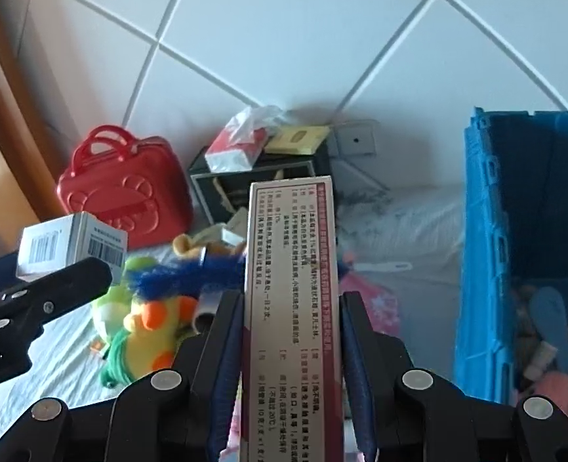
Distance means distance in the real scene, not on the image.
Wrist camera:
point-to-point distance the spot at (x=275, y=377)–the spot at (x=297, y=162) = 0.68 m
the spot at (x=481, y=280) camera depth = 0.29 m
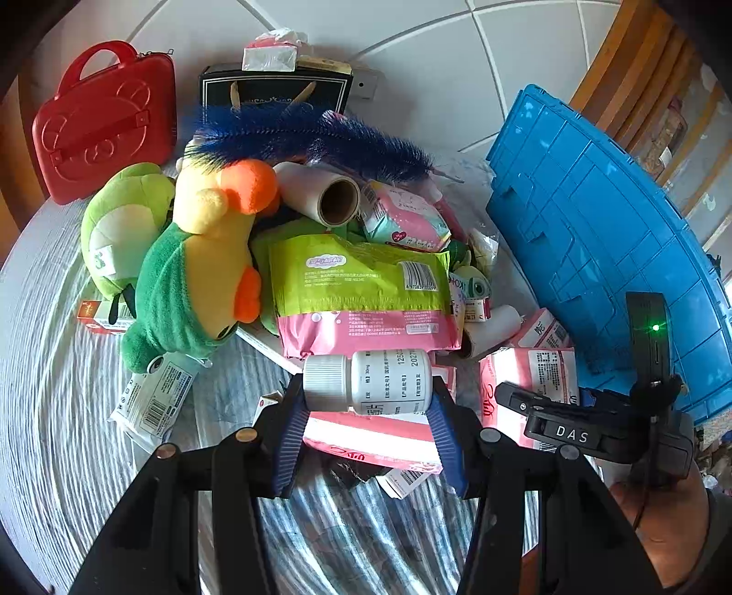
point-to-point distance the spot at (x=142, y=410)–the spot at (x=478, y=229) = 0.59 m
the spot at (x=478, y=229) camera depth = 0.50 m
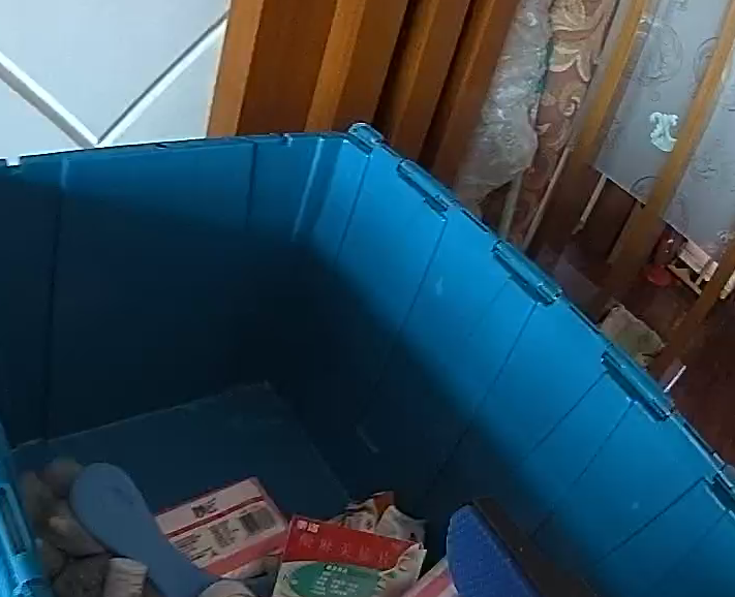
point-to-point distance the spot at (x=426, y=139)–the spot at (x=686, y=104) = 0.68 m
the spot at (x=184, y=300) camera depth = 0.56 m
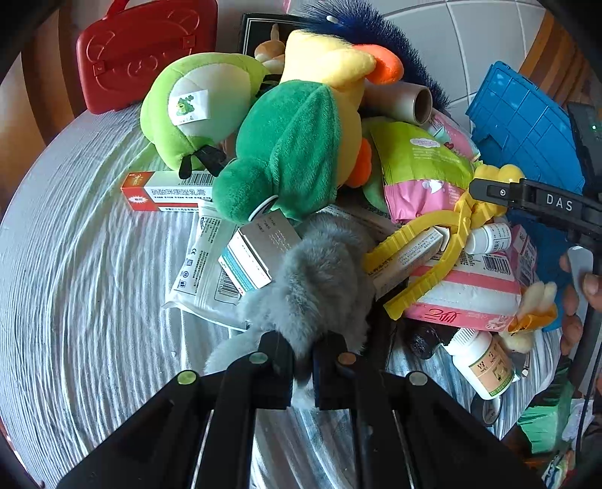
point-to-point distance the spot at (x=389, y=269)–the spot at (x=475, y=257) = 0.10 m
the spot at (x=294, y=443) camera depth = 0.14 m
